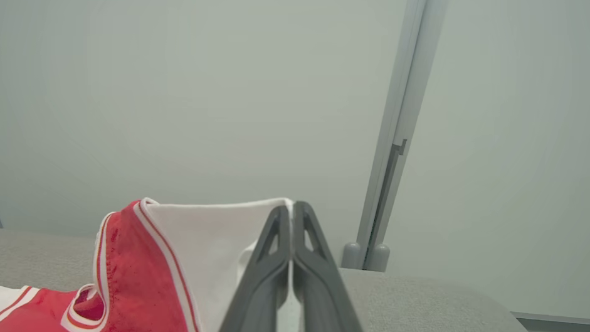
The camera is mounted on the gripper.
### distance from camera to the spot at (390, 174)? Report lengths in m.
roughly 0.676 meters

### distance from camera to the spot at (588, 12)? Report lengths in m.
roughly 0.558 meters

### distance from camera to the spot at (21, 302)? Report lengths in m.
roughly 0.283 meters

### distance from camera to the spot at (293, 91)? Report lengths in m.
roughly 0.616 meters

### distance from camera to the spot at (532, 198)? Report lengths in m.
roughly 0.689 meters

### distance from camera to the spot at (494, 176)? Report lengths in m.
roughly 0.672 meters

